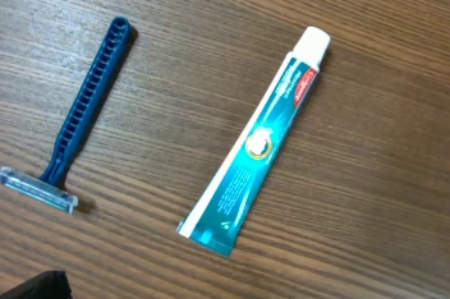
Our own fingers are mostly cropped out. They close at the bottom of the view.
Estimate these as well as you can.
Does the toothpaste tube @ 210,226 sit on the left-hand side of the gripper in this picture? Yes
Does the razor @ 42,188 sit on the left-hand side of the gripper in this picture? Yes
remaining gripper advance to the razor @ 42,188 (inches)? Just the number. 4.7
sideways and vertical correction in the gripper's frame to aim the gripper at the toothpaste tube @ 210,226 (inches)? 1.4 to the left, 3.1 down
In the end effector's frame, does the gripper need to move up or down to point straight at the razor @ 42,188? down
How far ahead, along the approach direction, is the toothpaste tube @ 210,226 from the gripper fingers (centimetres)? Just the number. 12.8
